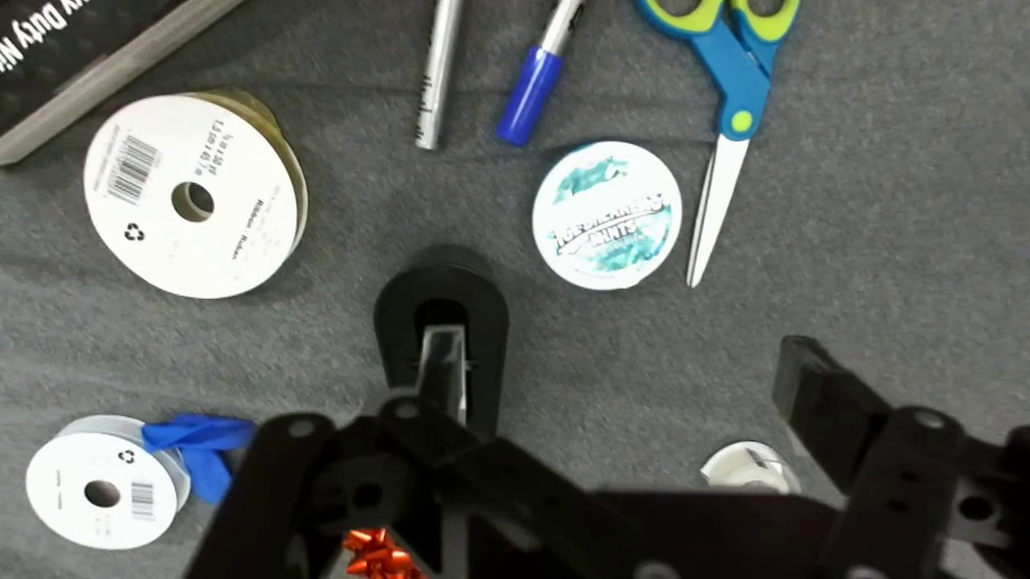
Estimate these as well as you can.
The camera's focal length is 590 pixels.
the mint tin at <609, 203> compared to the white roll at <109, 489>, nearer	the mint tin
